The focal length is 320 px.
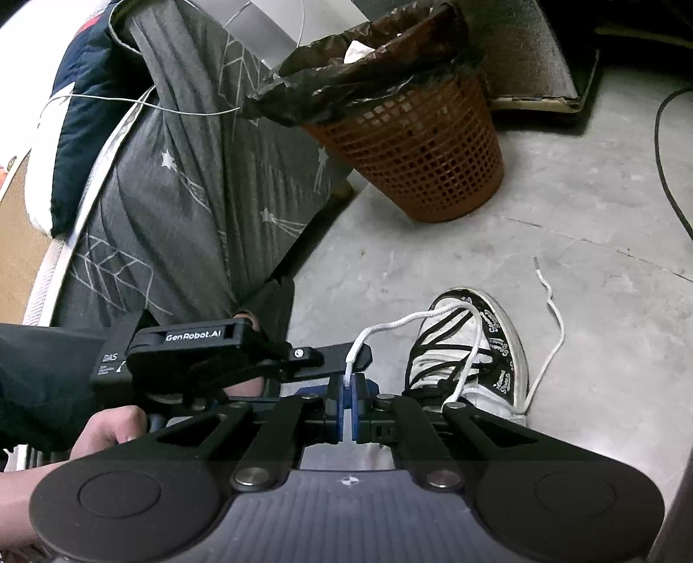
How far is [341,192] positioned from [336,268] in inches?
7.23

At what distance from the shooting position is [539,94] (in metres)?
0.327

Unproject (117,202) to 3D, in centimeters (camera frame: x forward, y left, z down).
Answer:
(35.7, 32.6, -15.1)

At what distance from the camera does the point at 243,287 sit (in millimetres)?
540

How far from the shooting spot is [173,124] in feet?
1.173

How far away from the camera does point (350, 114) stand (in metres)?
0.260

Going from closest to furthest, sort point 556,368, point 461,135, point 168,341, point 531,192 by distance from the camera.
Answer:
point 168,341 < point 556,368 < point 461,135 < point 531,192

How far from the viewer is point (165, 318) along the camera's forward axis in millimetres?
467

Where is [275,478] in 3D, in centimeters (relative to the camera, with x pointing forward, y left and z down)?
(5.4, 1.3, 3.2)

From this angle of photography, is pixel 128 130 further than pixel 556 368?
Yes

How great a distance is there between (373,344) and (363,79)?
31.3 cm

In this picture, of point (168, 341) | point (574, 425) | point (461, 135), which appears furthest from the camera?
point (461, 135)

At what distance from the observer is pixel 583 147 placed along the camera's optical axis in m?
0.327

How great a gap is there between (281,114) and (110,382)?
0.904ft

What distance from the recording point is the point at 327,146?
0.369 meters

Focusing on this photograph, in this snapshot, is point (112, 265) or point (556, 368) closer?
point (556, 368)

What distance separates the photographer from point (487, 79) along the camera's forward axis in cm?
36.9

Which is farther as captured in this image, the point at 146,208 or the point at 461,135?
the point at 146,208

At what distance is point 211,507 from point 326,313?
1.546 feet

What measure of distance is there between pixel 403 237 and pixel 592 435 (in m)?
0.376

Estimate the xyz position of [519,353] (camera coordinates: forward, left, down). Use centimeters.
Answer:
(27.3, -16.4, 4.3)

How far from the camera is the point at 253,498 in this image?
0.047 m

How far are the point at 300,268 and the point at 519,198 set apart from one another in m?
0.414
